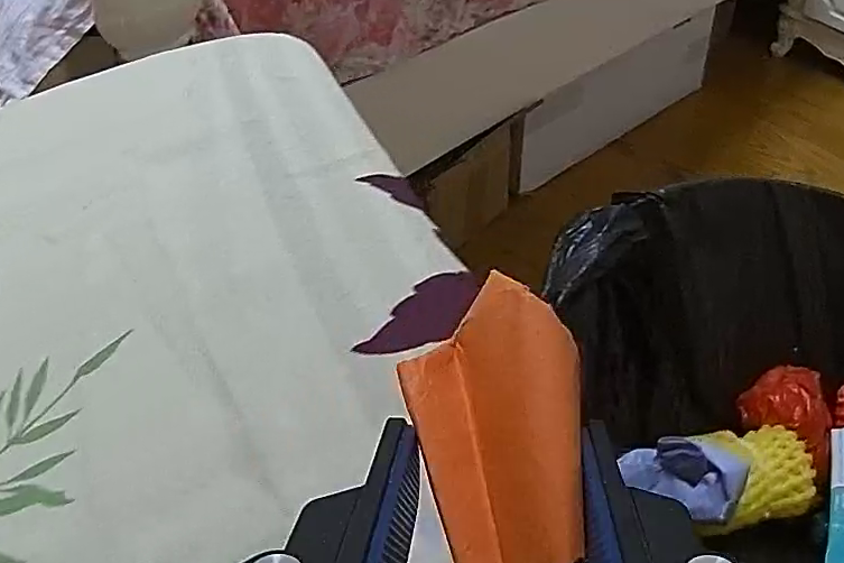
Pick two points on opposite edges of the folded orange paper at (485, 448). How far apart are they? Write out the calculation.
Actual size ≈ 2.6 cm
Opposite edges: (426, 466), (579, 420)
Apparent size = √((579 - 426)² + (466 - 420)²) = 160 px
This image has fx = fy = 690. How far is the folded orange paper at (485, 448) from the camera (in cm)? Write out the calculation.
Distance = focal length × actual size / apparent size = 690 × 2.6 / 160 = 11.2 cm
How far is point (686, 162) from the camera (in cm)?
137.0
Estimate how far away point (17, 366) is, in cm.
17.6
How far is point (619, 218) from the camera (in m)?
0.311
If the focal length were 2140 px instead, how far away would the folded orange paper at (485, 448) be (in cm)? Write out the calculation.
Distance = focal length × actual size / apparent size = 2140 × 2.6 / 160 = 34.8 cm
